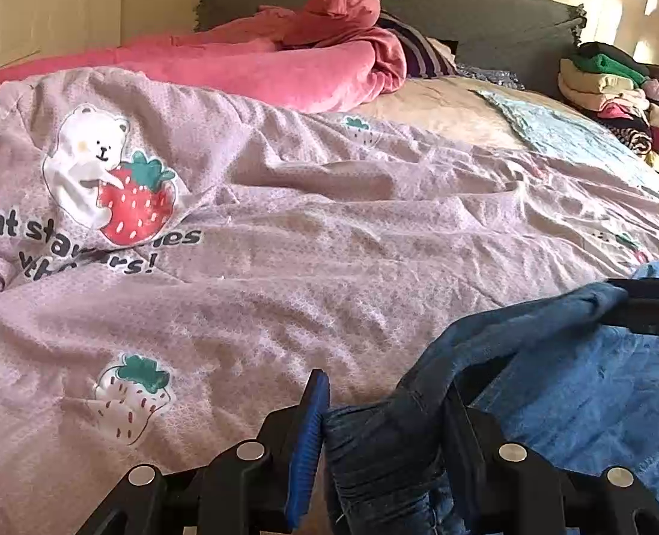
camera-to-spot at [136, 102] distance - 0.317 m
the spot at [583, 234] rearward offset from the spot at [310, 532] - 0.221 m
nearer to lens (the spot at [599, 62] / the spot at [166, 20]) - the spot at [599, 62]
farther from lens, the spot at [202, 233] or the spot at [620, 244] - the spot at [620, 244]
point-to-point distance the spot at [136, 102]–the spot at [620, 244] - 0.575 m
